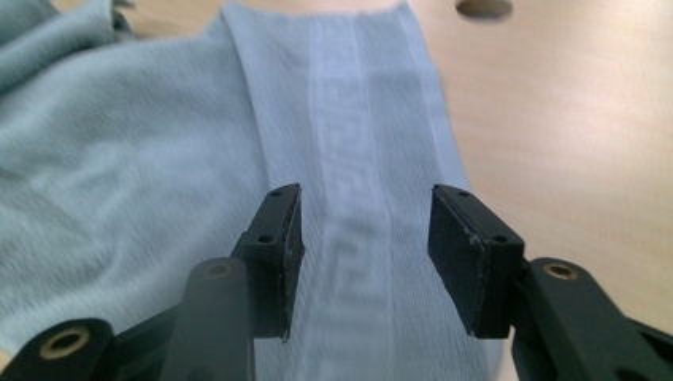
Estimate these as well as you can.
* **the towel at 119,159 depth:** 0.22 metres
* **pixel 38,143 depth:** 0.22 metres
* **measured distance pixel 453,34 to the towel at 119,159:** 0.27 metres
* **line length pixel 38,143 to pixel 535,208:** 0.31 metres
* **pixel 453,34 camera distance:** 0.29 metres
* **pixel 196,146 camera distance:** 0.22 metres
